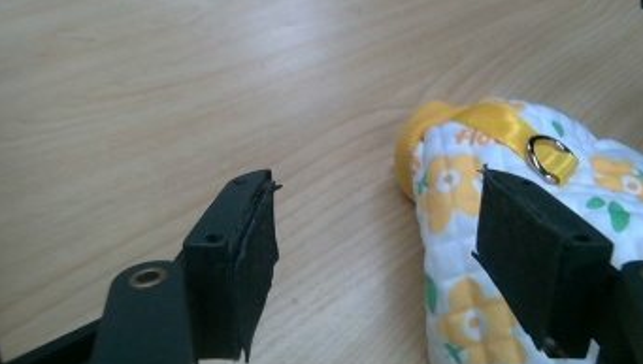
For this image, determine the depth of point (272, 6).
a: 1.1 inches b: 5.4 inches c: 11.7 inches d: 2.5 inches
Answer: c
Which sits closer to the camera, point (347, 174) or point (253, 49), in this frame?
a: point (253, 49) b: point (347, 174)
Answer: b
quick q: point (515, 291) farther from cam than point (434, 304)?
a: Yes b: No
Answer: b
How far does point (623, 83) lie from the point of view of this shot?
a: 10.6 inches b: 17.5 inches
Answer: a
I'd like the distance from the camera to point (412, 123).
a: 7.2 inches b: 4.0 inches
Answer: a
